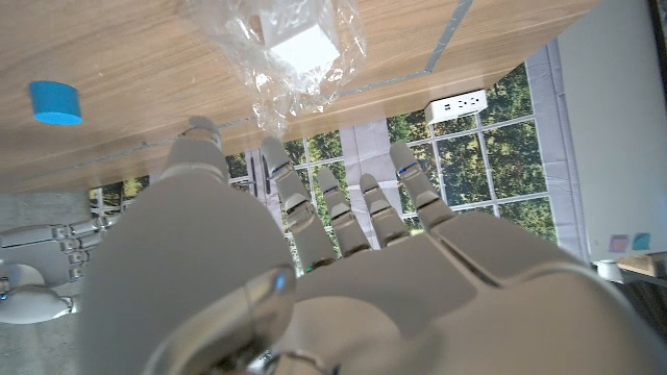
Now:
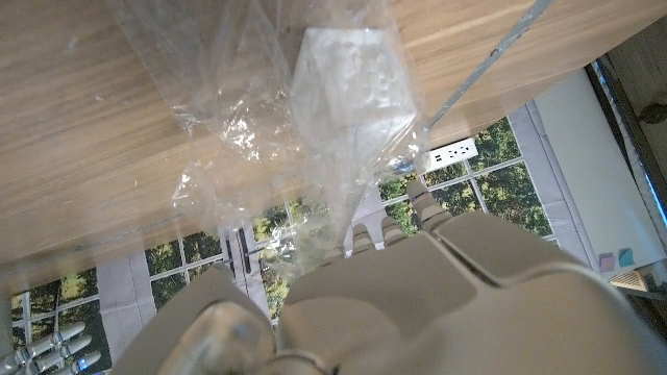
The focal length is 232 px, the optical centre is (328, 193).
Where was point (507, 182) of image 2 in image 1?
[513, 139]
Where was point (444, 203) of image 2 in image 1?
[448, 153]
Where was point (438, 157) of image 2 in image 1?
[447, 106]
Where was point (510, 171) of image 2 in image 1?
[518, 128]
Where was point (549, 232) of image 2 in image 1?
[544, 189]
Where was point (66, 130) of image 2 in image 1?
[164, 22]
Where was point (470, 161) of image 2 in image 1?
[481, 115]
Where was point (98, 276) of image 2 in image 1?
[150, 182]
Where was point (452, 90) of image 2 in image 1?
[442, 25]
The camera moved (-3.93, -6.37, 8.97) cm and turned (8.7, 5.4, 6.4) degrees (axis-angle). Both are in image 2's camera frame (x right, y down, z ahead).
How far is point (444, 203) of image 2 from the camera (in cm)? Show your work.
Match in image 1: (448, 153)
Lens distortion: small
Without the rotation = (448, 153) rotated by (-8.7, -5.4, -6.4) degrees = (417, 178)
Disparity in x = 417 - 444 = -27 px
Pixels from centre = 417 - 328 = 89 px
Depth = (focal length * move right - pixels from centre * move ahead) / disparity = (232 * (-3.93) - 89 * 8.97) / (-27) = (-911.76 - 798.33) / (-27) = -1710.09 / (-27) = 63.3 cm
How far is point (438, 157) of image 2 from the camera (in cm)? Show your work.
Match in image 1: (447, 106)
Lens distortion: small, but non-square pixels can throw off triangulation
Estimated depth ≈ 58.6 cm
